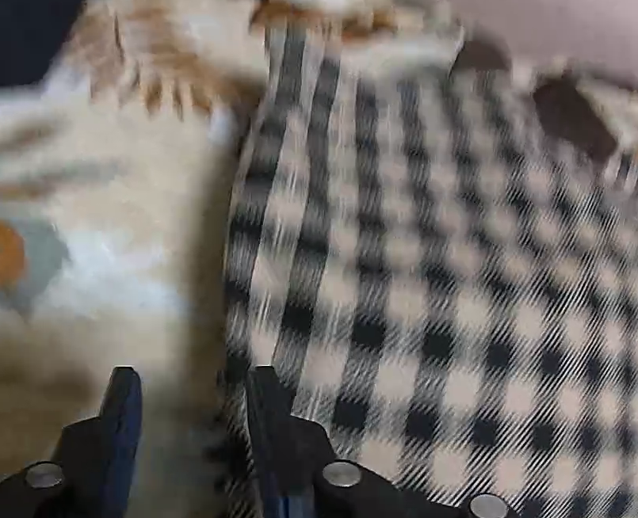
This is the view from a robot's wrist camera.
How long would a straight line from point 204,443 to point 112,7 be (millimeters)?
324 mm
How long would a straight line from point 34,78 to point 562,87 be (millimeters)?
422 mm
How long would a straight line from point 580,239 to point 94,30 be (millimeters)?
339 mm
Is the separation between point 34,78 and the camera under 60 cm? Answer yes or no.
Yes
